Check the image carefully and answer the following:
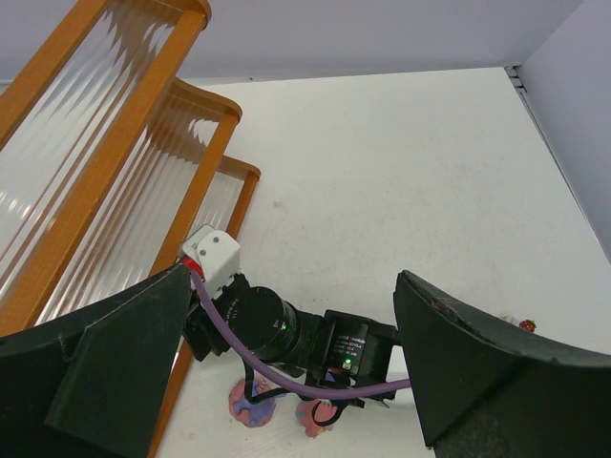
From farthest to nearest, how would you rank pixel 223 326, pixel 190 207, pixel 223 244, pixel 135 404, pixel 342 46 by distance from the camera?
pixel 342 46, pixel 190 207, pixel 223 244, pixel 223 326, pixel 135 404

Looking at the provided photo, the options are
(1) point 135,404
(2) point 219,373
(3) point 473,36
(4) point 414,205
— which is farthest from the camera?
(3) point 473,36

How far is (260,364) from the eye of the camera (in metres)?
0.291

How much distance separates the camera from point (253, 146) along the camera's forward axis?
66.3 centimetres

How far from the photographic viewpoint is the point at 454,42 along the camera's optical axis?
0.807 m

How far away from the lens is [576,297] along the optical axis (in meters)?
0.680

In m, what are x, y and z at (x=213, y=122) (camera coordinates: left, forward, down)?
(0.124, 0.514, -0.152)

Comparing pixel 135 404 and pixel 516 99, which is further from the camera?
pixel 516 99

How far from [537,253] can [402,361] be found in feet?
1.696

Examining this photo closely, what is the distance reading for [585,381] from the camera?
0.047m

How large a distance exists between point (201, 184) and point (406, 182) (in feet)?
1.325

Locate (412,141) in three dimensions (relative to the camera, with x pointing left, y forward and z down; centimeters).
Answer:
(-21.6, 73.9, -18.1)

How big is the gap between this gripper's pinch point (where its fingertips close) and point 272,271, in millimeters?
439

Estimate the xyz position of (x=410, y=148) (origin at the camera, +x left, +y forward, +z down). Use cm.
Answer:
(-20.8, 73.2, -16.6)

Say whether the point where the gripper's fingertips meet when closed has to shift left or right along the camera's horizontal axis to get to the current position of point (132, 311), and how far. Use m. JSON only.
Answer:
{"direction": "left", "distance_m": 0.042}

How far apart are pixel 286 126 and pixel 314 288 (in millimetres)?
307

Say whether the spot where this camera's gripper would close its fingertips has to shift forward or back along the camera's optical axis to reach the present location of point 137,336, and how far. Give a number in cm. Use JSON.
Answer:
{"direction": "back", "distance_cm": 4.4}

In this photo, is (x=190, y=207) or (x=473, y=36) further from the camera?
(x=473, y=36)

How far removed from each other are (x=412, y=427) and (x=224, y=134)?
19.19 inches

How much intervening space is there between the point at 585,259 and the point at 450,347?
809mm

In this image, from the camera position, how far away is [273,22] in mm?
653

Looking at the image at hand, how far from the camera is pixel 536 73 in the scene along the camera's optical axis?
0.883 metres

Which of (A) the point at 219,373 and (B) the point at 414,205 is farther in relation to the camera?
(B) the point at 414,205

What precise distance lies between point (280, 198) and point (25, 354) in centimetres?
57.4

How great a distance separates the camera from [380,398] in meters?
0.323

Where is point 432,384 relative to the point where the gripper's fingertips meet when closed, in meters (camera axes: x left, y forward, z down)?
(-0.041, -0.046, 0.025)

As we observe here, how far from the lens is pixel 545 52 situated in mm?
855
